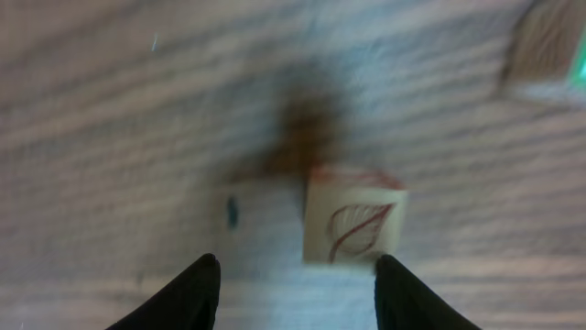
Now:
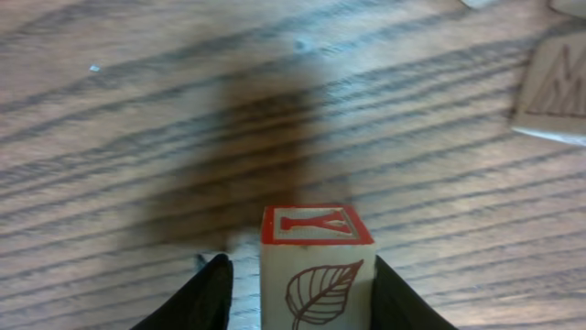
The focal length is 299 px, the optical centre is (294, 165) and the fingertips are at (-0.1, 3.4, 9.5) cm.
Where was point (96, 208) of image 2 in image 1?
[153, 156]
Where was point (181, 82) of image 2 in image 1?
[219, 55]
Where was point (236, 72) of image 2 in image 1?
[264, 45]
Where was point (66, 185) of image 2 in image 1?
[129, 138]
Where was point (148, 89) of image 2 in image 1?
[193, 61]
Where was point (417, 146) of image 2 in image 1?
[421, 104]
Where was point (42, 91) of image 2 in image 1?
[113, 65]
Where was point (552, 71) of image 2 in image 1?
[534, 34]
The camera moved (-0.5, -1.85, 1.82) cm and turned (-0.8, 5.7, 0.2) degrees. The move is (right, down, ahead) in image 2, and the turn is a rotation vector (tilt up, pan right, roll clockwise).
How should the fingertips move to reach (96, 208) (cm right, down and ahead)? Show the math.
In image 1: (153, 156)
Lens distortion: small
With the camera's turn undone = (153, 156) rotated by (0.8, -5.7, -0.2) degrees = (115, 152)
Parallax in y = 152 - 208 = -56 px
Pixels from centre = 152 - 165 = -13 px
Depth = (focal length * move down - pixels from centre * move ahead) / parallax = (299 * (-1.85) - (-13) * 1.82) / (-56) = (-553.15 - (-23.66)) / (-56) = -529.49 / (-56) = 9.5 cm
Right of the camera = (x - centre x) * depth / focal length = (96 - 294) * 9.5 / 299 = -6.3 cm
Down from the camera = (y - centre y) * depth / focal length = (208 - 165) * 9.5 / 299 = 1.4 cm
Offset = (right, down, depth) - fingertips = (-6.3, 1.4, 9.5) - (-0.1, 3.4, 9.5) = (-6.2, -2.0, 0.0) cm
Would the fingertips close on that exact spot? no
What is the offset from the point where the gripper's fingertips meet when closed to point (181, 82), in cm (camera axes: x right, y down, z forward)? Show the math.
In image 1: (219, 55)
Lens distortion: small
With the camera's turn undone = (219, 55) rotated by (0.8, -5.7, -0.2) degrees = (186, 47)
Parallax in y = 47 - 82 = -35 px
Pixels from centre = 47 - 165 = -118 px
Depth = (focal length * move down - pixels from centre * move ahead) / parallax = (299 * (-1.85) - (-118) * 1.82) / (-35) = (-553.15 - (-214.76)) / (-35) = -338.39 / (-35) = 9.7 cm
Right of the camera = (x - centre x) * depth / focal length = (181 - 294) * 9.7 / 299 = -3.7 cm
Down from the camera = (y - centre y) * depth / focal length = (82 - 165) * 9.7 / 299 = -2.7 cm
Offset = (right, down, depth) - fingertips = (-3.7, -2.7, 9.7) - (-0.1, 3.4, 9.5) = (-3.6, -6.1, 0.2) cm
Would the fingertips close on that exact spot? no
